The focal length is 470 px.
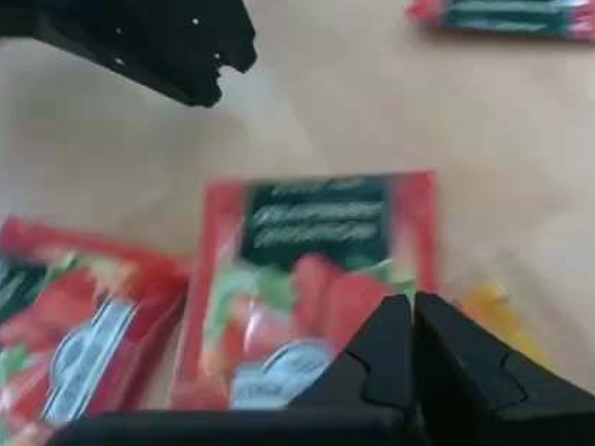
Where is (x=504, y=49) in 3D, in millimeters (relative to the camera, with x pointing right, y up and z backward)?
(69, 58, -148)

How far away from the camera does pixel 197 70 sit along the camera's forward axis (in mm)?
157

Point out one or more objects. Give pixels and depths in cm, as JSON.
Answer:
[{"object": "red sachet", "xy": [307, 284], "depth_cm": 11.9}]

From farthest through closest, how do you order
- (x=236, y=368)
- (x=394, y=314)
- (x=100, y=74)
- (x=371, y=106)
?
1. (x=100, y=74)
2. (x=371, y=106)
3. (x=236, y=368)
4. (x=394, y=314)

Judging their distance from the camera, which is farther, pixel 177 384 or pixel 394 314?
pixel 177 384

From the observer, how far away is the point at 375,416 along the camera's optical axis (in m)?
0.04

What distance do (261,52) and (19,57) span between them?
12.6 centimetres

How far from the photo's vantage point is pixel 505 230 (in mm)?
117

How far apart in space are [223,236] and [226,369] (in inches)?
1.46

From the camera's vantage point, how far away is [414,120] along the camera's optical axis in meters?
0.14

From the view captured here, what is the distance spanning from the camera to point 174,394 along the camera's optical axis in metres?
0.12

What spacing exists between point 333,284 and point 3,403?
0.09m

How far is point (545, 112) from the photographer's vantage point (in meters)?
0.13

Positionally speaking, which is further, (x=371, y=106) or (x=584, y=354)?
(x=371, y=106)

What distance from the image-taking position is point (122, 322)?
0.13m

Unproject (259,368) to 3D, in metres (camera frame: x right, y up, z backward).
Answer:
(-0.008, -0.034, -0.112)

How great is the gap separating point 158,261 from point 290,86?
0.250 ft

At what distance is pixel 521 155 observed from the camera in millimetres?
126
